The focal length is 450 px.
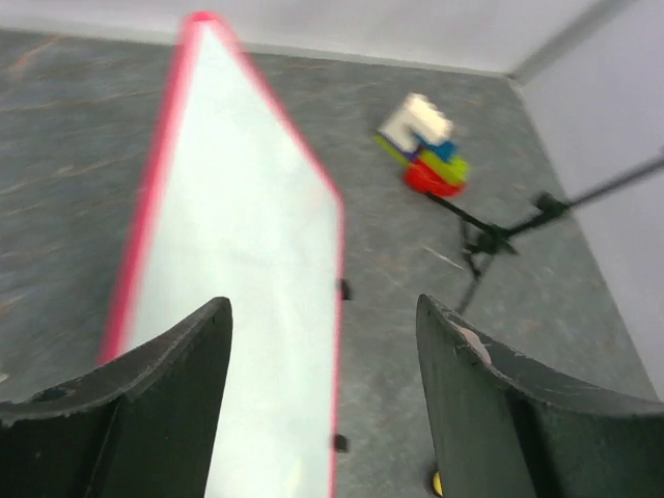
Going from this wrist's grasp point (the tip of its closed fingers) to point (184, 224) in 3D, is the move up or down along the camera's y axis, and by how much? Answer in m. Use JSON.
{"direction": "up", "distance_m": 0.033}

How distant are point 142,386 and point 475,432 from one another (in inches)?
2.57

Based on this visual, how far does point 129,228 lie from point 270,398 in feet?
0.704

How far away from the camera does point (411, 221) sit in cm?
60.4

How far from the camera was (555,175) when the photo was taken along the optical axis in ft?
2.753

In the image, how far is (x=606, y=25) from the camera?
30.46 inches

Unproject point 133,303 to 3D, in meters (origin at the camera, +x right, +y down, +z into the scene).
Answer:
(-0.093, 0.026, 0.208)

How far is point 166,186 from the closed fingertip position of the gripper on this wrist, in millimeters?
132

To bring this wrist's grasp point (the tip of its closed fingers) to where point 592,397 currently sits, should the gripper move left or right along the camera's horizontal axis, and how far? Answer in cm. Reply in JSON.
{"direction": "right", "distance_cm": 4.4}

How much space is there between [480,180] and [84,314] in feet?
1.917

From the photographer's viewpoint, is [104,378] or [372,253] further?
[372,253]

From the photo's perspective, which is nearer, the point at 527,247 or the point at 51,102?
the point at 51,102

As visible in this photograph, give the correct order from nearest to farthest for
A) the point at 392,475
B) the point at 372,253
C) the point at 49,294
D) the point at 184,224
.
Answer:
the point at 184,224
the point at 49,294
the point at 392,475
the point at 372,253

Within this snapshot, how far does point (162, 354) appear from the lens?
9.7cm

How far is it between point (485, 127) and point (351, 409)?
0.546 meters

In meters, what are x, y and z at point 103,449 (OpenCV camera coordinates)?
(-0.033, 0.029, 0.063)

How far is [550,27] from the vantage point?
0.796m

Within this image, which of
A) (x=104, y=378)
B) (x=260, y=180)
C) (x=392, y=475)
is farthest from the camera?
(x=392, y=475)

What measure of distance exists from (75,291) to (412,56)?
60.6 cm

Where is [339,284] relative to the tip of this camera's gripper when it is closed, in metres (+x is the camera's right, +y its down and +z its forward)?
(0.011, 0.020, 0.341)

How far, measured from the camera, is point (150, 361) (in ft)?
0.302

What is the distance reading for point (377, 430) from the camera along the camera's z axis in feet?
1.550

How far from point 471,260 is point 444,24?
36.8 cm

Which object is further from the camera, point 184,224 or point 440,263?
point 440,263

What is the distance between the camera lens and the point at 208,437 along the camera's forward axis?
117 millimetres

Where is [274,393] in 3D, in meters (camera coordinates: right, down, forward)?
(-0.043, 0.107, 0.332)

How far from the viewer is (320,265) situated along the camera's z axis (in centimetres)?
44.2
